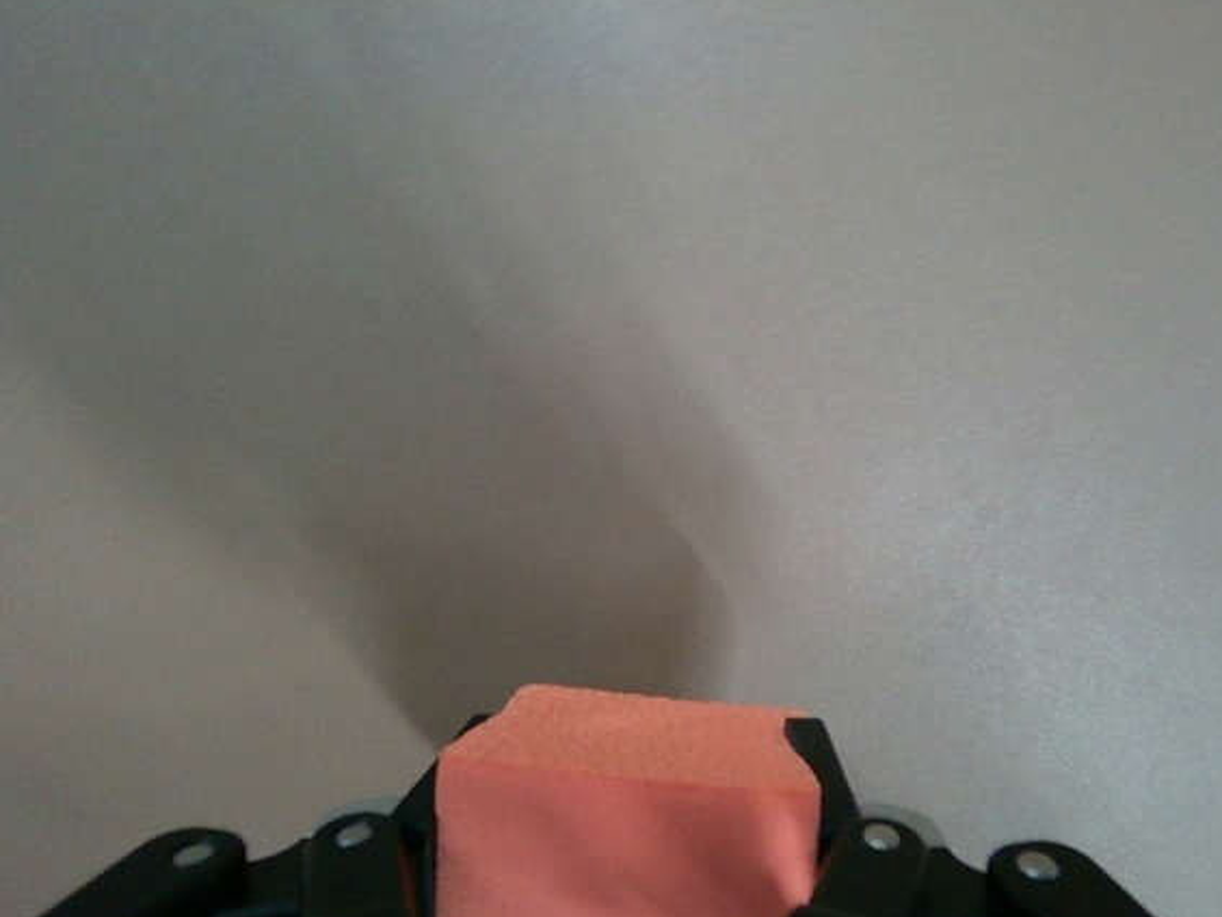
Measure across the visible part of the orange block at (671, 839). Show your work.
Actual size ≈ 5.5 cm
Opposite edges: (440, 829), (815, 846)
Size in the image = sqrt((815 - 440)^2 + (846 - 829)^2) = 375 px
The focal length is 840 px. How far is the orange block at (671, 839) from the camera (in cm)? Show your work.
Depth = focal length * actual size / size in the image = 840 * 5.5 / 375 = 12.3 cm
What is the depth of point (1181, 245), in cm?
19.1
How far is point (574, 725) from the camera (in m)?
0.14
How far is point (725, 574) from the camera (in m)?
0.21
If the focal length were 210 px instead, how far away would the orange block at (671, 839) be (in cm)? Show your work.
Depth = focal length * actual size / size in the image = 210 * 5.5 / 375 = 3.1 cm
